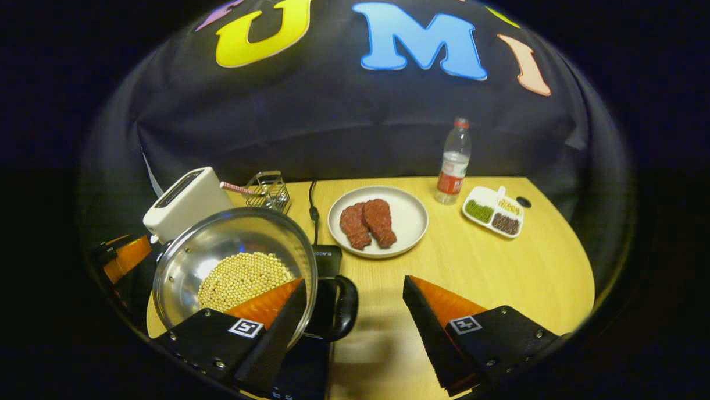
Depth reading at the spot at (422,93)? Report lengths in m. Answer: 0.362 m
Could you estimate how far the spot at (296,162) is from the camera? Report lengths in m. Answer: 0.495 m
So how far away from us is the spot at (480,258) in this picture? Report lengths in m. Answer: 0.274 m
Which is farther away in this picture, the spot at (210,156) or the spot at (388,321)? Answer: The spot at (210,156)
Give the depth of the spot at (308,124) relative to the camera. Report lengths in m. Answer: 0.432 m
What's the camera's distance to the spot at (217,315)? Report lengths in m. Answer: 0.059 m
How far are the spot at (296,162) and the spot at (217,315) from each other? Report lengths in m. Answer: 0.484 m
